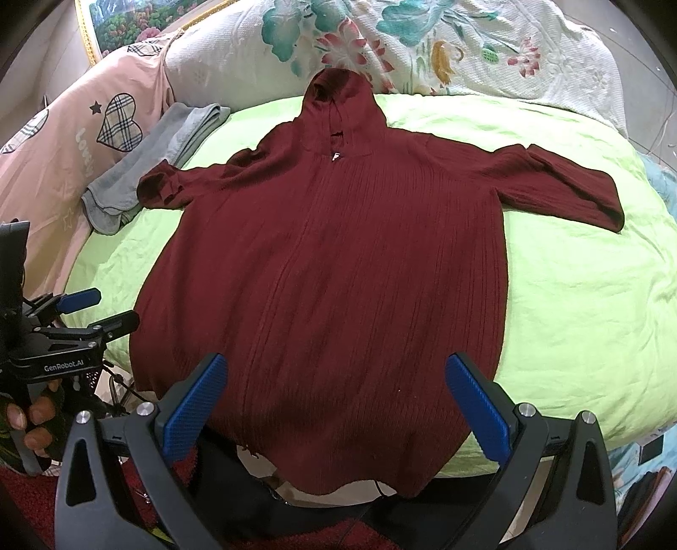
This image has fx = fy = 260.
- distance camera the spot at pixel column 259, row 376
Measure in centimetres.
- Somewhere near 18.8 cm.
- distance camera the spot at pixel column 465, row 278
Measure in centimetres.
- Somewhere near 19.2 cm.
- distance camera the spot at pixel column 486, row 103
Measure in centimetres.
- Somewhere near 43.3 cm.
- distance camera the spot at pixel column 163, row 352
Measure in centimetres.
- Somewhere near 22.1 cm.
